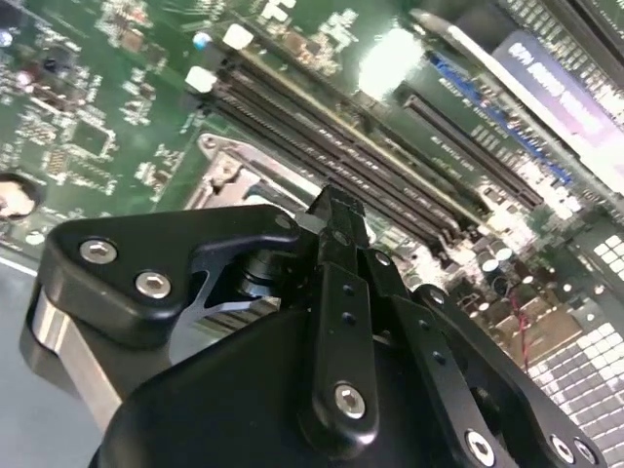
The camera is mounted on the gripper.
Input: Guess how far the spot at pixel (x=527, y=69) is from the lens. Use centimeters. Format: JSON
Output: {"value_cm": 9.5}
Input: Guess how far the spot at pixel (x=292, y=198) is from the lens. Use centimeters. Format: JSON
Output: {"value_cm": 19.3}
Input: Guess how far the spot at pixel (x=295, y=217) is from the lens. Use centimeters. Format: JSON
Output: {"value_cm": 13.3}
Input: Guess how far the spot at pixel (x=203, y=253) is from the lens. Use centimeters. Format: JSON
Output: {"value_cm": 9.0}
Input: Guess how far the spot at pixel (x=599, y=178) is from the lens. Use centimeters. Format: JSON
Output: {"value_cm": 11.6}
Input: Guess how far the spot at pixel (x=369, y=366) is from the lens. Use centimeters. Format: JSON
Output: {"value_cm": 7.5}
